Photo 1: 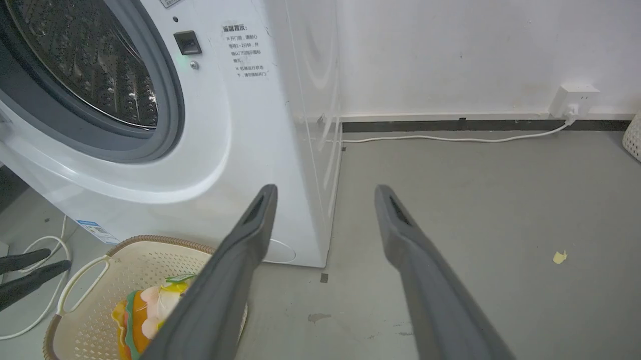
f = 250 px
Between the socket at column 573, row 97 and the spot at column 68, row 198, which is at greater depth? the socket at column 573, row 97
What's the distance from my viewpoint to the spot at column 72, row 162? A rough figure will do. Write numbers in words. forty-three centimetres
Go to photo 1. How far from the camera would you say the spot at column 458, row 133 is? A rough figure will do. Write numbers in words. eighty-one centimetres
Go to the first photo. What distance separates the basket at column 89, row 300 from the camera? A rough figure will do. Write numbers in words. forty-four centimetres
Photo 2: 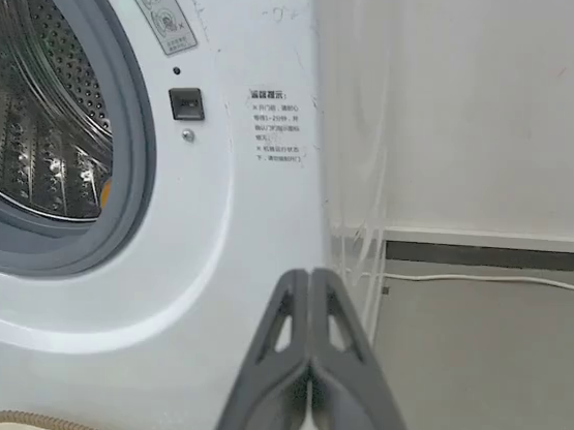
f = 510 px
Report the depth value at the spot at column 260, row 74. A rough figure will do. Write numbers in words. thirty-one centimetres
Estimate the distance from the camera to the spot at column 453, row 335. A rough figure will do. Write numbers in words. eighty centimetres
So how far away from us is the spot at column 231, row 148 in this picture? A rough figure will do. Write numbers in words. thirty-four centimetres
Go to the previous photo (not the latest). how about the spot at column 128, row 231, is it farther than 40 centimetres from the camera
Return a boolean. true
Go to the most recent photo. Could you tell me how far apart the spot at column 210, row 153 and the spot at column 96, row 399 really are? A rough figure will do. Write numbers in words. thirty-three centimetres
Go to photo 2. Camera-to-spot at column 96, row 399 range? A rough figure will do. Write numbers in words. fifty-three centimetres
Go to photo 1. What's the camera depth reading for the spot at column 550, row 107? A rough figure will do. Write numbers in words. seventy-three centimetres
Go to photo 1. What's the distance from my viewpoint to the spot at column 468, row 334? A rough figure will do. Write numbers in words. five centimetres
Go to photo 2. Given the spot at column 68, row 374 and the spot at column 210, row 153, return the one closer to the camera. the spot at column 210, row 153
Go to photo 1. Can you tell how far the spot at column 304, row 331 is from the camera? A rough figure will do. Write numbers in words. forty-seven centimetres
